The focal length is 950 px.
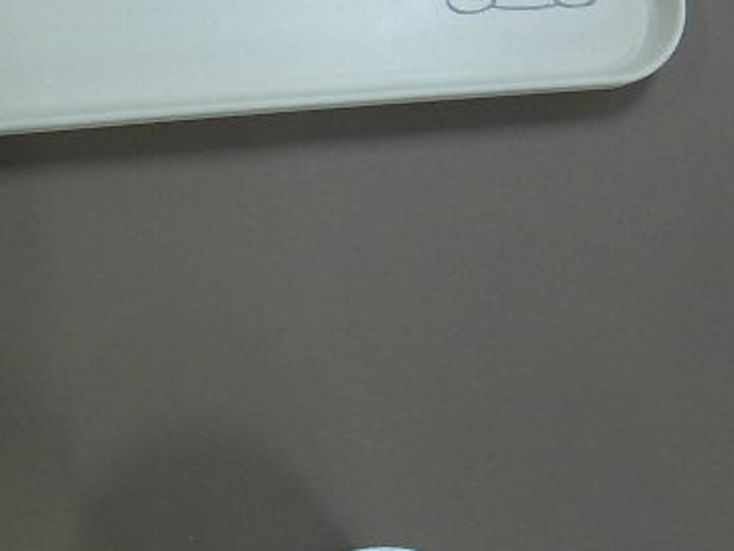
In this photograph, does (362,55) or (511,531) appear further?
(362,55)

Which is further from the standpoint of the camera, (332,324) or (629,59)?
(629,59)

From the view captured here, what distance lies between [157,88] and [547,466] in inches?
7.38

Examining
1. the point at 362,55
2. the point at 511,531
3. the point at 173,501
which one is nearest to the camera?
the point at 173,501

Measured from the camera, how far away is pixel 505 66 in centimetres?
35.5

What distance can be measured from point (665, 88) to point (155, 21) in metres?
0.191

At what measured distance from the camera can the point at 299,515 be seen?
1.008 feet

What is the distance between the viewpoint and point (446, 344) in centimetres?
33.0

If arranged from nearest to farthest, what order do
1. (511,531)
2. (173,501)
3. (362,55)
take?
(173,501) → (511,531) → (362,55)

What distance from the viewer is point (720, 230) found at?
36.2cm

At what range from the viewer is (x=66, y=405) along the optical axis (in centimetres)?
29.8

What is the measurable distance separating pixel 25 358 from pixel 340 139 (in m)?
0.131

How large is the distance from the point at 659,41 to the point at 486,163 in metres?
0.083

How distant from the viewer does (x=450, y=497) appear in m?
0.319

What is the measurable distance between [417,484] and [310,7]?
0.566 ft

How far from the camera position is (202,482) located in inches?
11.90

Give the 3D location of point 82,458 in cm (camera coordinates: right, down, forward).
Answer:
(-9.1, 5.8, 29.6)

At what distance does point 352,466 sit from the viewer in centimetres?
31.4

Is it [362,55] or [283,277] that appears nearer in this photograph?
[283,277]

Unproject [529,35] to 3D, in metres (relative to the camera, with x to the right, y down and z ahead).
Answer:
(0.060, -0.089, 0.360)

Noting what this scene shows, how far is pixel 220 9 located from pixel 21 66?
2.80 inches

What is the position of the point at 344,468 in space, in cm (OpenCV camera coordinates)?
(-0.7, 6.5, 31.4)

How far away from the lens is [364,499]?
0.313 metres
